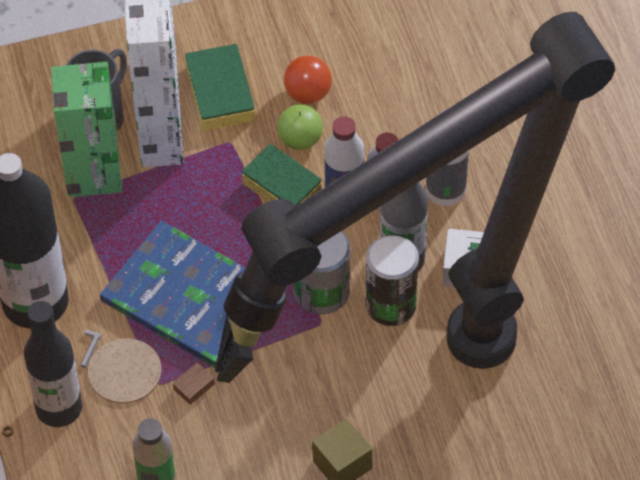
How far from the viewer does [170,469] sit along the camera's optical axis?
3091 mm

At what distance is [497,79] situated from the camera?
281.1cm

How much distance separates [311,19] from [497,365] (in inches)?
24.22

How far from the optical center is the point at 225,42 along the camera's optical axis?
351.2 centimetres

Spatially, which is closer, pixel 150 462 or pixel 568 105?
pixel 568 105

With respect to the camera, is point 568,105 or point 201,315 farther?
point 201,315

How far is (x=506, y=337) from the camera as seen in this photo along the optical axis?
320.4 cm

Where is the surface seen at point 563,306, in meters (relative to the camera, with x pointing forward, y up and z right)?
(3.270, -0.086, 0.317)

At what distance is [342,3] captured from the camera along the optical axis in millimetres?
3548

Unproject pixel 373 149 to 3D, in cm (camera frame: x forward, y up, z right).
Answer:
(328.2, 11.8, 7.0)

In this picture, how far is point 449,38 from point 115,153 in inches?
20.70

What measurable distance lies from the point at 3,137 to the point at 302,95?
412mm

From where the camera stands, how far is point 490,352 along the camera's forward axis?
10.473 ft

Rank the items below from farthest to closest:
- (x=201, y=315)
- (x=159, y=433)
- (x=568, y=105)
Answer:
(x=201, y=315) > (x=159, y=433) > (x=568, y=105)

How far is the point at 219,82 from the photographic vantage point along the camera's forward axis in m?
3.434

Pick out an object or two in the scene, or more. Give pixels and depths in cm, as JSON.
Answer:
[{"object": "ball", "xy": [307, 79], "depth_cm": 340.0}, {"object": "hex key", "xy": [91, 347], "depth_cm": 323.3}]

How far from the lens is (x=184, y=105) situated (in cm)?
345.3

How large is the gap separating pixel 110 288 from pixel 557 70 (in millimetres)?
772
